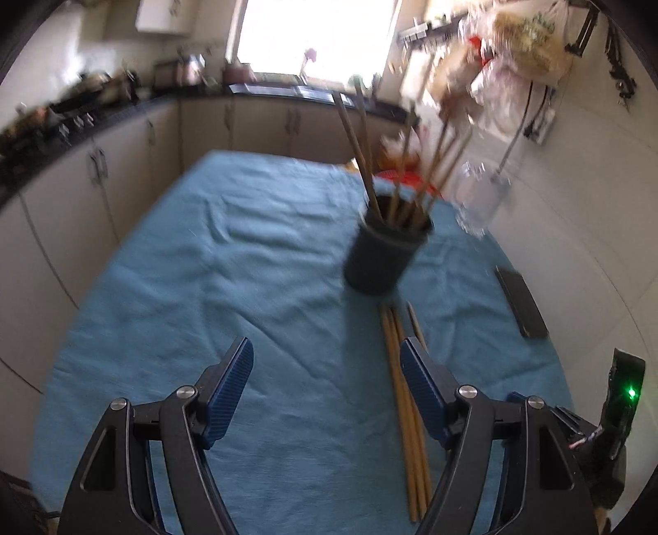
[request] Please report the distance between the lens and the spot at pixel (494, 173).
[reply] Depth: 43.3 cm.
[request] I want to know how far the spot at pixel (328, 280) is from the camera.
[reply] About 30.6 cm.
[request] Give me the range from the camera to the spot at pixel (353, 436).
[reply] Roughly 18.3 cm from the viewpoint.
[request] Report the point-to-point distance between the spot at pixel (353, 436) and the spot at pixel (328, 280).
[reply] It comes to 18.0 cm.
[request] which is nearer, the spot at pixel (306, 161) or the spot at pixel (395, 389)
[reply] Pretty sure it's the spot at pixel (395, 389).
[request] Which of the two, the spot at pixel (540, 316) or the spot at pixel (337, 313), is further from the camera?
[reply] My answer is the spot at pixel (540, 316).
